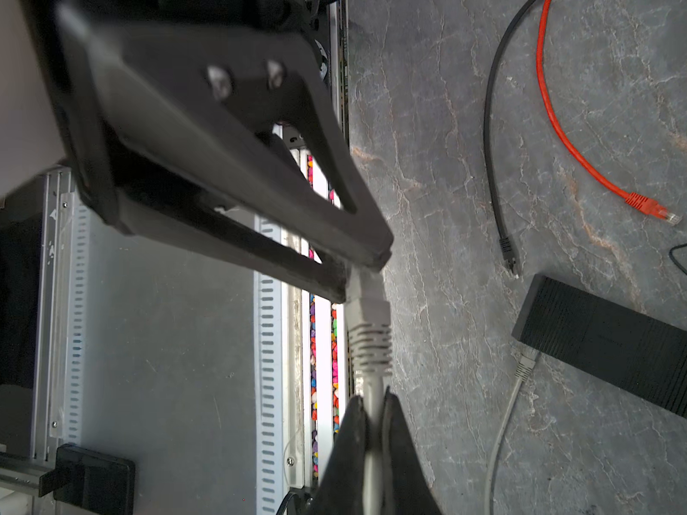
### Could you estimate how far the spot at pixel (477, 286) is from the camera in metres? Digits only.
0.309

### Could you estimate how far the black box at (612, 343) is from the camera in metres? Digits only.
0.243

### Could you estimate how far the spot at pixel (324, 459) is from the camera in metres? Digits only.
0.370

### Could you estimate how far the spot at pixel (492, 210) is from the camera in metres? Digits only.
0.306

### Could you estimate how far the spot at pixel (623, 243) is from the camera in metres? Digits only.
0.261

### Could you estimate how far the spot at pixel (107, 219) is from the camera in metres? Digits only.
0.109

